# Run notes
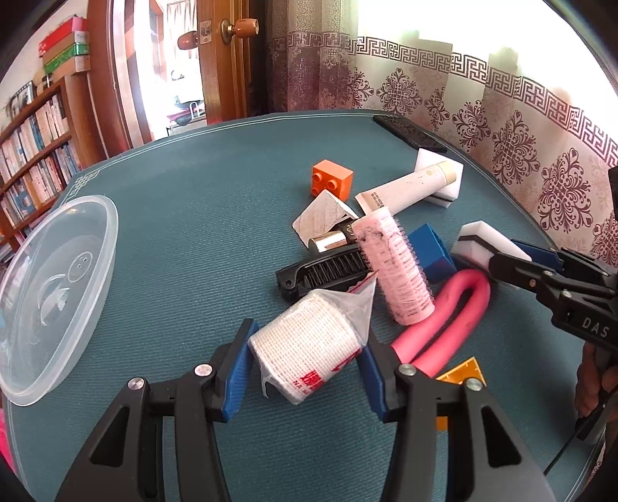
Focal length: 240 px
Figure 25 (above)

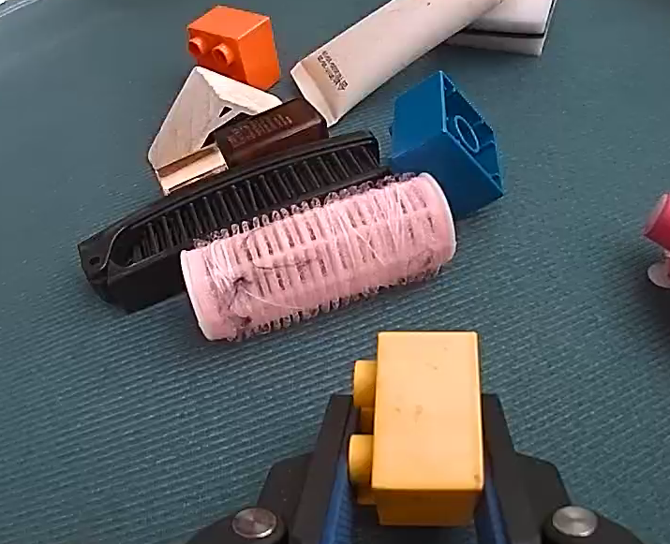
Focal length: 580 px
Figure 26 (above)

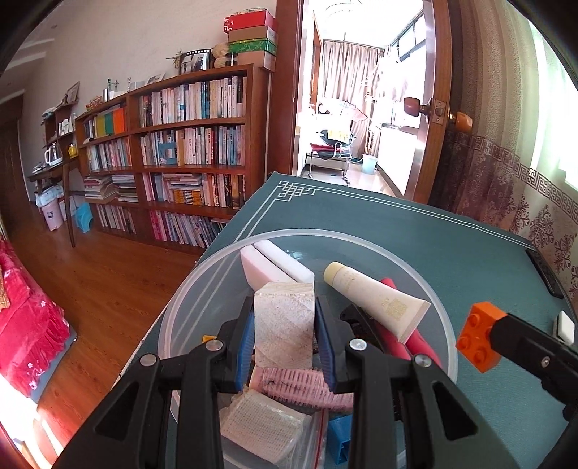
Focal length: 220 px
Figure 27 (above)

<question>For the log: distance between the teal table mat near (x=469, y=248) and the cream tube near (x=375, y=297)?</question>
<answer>28.3cm.</answer>
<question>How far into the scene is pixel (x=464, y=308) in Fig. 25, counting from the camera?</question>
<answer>13.4cm.</answer>
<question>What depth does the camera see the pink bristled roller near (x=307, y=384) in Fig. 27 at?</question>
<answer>11.6cm.</answer>
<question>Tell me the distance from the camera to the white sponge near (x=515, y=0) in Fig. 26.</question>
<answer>20.5cm.</answer>
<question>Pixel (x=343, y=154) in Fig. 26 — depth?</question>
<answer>18.2cm.</answer>
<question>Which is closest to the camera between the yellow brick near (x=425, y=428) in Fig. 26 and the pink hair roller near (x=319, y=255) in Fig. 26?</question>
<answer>The yellow brick.</answer>
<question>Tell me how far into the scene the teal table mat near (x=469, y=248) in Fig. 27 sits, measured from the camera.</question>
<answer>28.9cm.</answer>
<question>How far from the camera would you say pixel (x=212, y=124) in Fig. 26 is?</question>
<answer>19.0cm.</answer>
